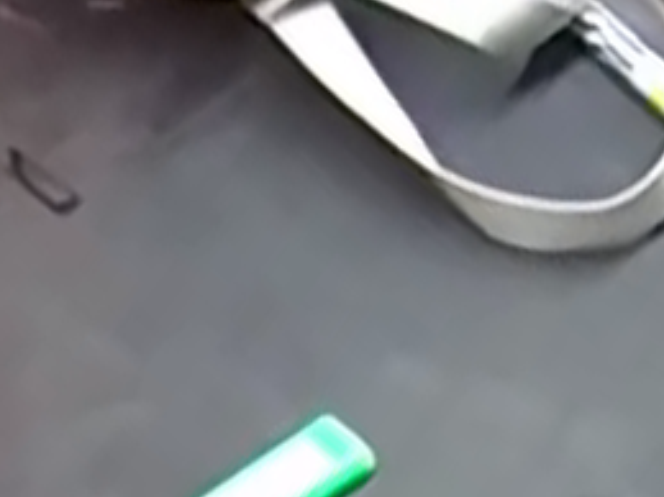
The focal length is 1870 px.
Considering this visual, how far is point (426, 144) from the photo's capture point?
0.629 m

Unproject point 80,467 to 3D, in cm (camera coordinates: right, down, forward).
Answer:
(-7.4, 6.5, 56.2)

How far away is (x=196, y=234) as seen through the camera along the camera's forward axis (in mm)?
619

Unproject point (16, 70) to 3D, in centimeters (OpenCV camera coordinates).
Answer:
(-11.4, -6.5, 69.0)

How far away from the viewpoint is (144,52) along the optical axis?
2.236ft

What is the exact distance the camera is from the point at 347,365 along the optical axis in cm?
57.5

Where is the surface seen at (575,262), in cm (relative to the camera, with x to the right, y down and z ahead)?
(8.0, 0.5, 60.8)

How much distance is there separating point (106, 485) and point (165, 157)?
13.4 centimetres

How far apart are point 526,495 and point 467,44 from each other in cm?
19.1

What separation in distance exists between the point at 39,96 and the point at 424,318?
17.7 centimetres

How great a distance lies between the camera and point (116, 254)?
2.033 ft

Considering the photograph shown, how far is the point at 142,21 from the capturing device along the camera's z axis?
0.694 metres

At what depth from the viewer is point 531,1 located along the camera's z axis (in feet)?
2.080

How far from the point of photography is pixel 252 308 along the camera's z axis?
59.4 cm

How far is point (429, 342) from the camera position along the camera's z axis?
58.2 centimetres
